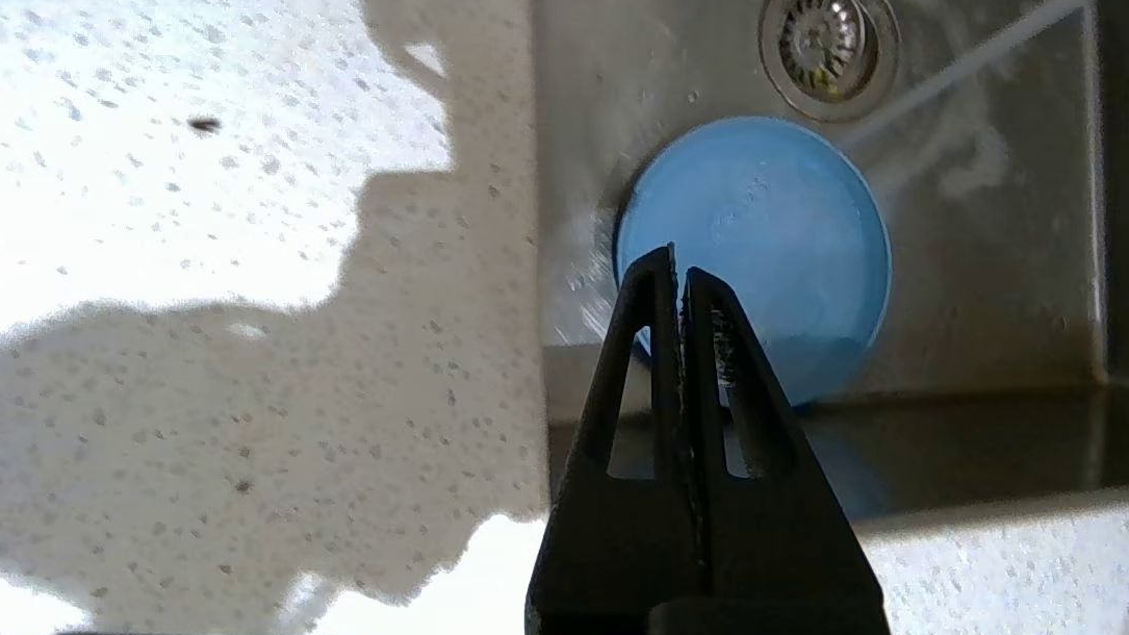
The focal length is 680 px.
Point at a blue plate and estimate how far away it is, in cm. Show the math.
Pixel: (750, 193)
Endpoints: (654, 160), (881, 324)
Span in pixels = sqrt((881 - 654)**2 + (324 - 160)**2) = 280 px
Physical span ~ 19.8 cm
Distance from the camera = focal length * physical span / span in pixels = 680 * 19.8 / 280 = 48.1 cm
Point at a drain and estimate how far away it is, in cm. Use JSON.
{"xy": [828, 19], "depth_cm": 51.1}
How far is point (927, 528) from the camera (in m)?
0.268
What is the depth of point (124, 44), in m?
0.206
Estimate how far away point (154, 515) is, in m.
0.204
